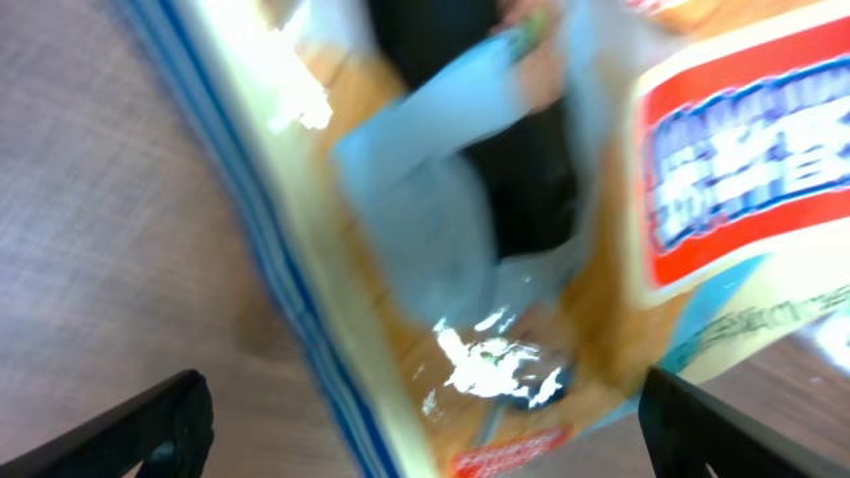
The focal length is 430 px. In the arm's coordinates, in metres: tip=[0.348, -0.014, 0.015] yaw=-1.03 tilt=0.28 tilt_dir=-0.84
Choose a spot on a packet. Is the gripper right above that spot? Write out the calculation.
Packet: pixel (535, 174)
Spot straight below the gripper: (421, 392)
Offset right in the image: about 0.014 m
Offset up in the image: about 0.051 m
Image right, in the arm's axes = (cos(yaw), sin(yaw)) = (cos(-1.03), sin(-1.03)) = (0.515, -0.857)
Image up, in the arm's axes = (-sin(yaw), cos(yaw)) = (0.857, 0.515)
Move = offset right * image right + offset up * image up = 0.014 * (0.515, -0.857) + 0.051 * (0.857, 0.515) = (0.051, 0.014) m
Target = tip + move = (0.348, -0.014) + (0.051, 0.014) = (0.399, 0.000) m
Distance to move = sqrt(0.051^2 + 0.014^2) = 0.053 m
Lined up (within 0.02 m)? 0.053 >= 0.02, so no
